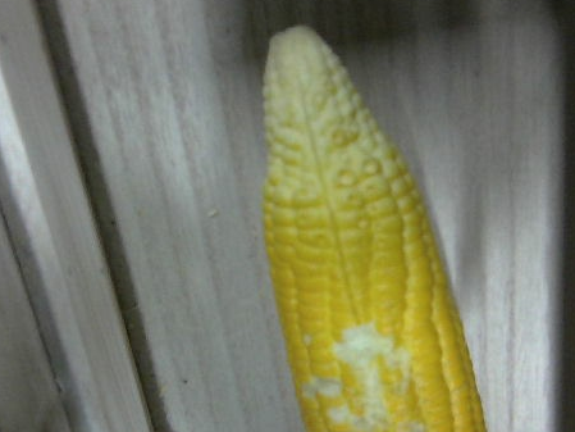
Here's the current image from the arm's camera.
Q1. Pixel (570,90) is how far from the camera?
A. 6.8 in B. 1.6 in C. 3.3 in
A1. A

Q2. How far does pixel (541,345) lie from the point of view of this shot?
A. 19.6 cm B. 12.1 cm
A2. A

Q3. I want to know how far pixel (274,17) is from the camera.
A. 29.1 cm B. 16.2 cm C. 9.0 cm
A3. B

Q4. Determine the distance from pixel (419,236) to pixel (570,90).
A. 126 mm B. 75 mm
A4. B

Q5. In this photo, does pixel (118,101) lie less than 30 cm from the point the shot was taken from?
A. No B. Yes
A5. B

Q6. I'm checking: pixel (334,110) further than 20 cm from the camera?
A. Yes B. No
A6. B

